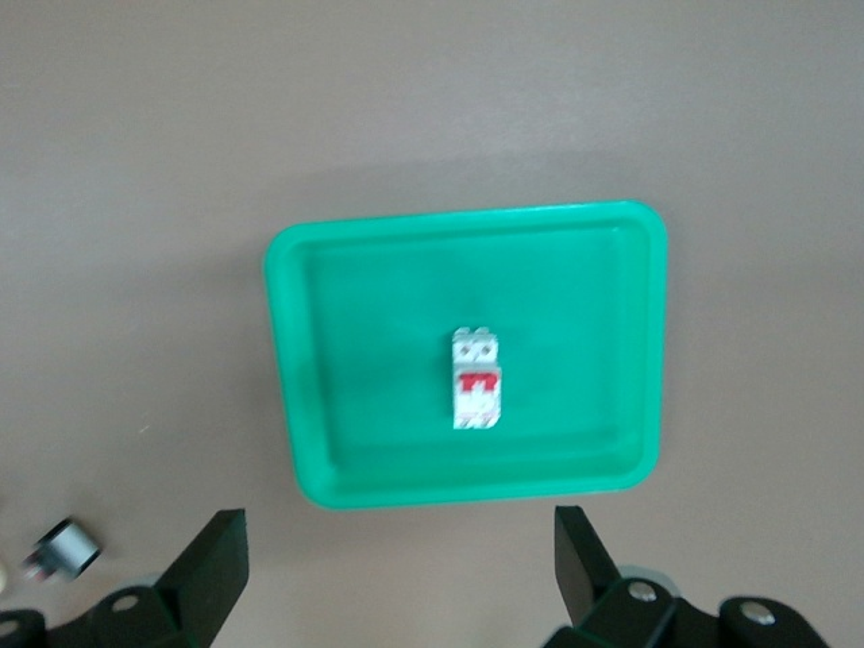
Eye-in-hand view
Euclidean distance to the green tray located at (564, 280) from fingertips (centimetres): 34
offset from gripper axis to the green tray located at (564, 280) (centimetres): right by 13, up by 7
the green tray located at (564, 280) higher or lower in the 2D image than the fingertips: higher
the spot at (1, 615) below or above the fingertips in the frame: below
